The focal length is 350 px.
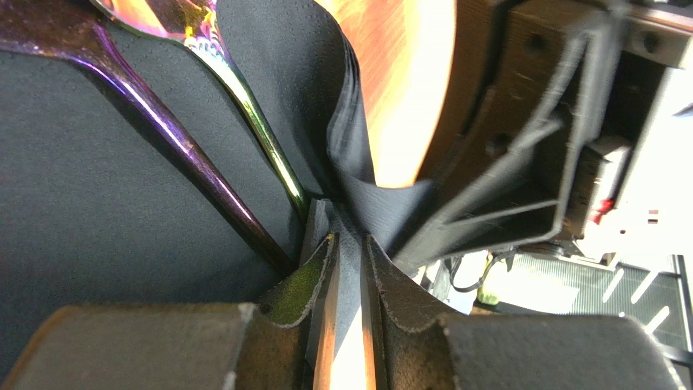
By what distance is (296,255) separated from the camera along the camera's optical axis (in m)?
0.139

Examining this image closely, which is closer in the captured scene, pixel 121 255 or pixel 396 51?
pixel 121 255

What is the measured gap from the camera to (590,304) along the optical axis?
12.521 ft

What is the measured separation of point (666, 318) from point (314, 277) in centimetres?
486.0

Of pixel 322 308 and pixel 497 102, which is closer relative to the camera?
pixel 322 308

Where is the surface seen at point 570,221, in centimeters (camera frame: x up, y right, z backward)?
(-1.0, 9.5, -15.1)

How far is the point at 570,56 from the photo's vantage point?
9.4 cm

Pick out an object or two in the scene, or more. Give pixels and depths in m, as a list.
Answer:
- napkin (82,187): 0.067 m
- purple fork (183,150): 0.084 m
- greenish spoon handle (265,142): 0.108 m

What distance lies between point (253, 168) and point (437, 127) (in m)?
0.079

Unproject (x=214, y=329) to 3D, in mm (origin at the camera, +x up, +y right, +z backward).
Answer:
(-12, -12, -32)

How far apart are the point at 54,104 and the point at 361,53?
0.403 ft

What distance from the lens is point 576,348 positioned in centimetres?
3.1

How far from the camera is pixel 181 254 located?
9.0 centimetres

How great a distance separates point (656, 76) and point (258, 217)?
0.127 meters

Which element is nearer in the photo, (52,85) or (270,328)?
(270,328)

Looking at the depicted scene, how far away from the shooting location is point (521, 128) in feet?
0.372

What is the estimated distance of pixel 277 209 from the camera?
12.4 cm

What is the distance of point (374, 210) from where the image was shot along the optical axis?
142 mm
